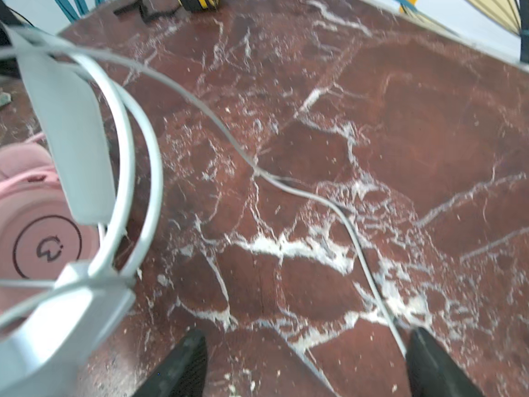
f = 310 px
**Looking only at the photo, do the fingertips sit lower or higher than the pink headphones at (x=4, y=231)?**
The fingertips are lower in the photo.

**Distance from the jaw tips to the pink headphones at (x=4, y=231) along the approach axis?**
About 12.7 centimeters along the axis.

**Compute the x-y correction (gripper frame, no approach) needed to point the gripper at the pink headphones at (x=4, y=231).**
Shift 22.2 centimeters to the left and 5.9 centimeters down.

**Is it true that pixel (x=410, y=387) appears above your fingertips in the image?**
No.

